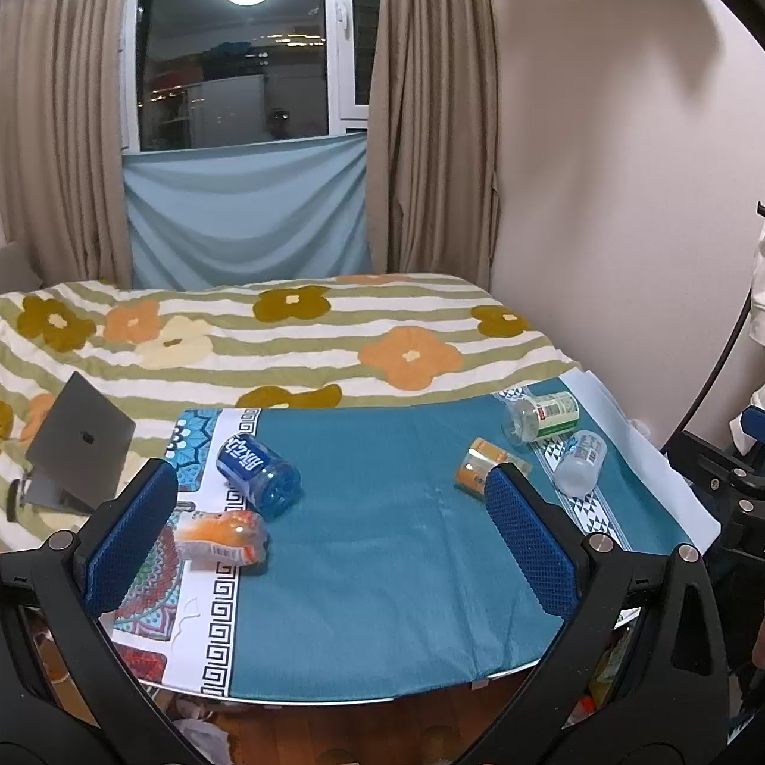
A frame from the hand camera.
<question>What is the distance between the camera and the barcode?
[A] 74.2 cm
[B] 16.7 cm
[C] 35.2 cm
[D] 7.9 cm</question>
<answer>C</answer>
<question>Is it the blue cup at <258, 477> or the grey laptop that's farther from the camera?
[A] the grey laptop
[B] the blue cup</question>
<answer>A</answer>
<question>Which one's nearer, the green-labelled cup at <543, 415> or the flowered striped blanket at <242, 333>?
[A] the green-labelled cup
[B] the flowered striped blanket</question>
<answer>A</answer>
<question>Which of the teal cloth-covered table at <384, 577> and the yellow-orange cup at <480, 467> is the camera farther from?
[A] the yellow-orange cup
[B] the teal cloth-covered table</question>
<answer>A</answer>
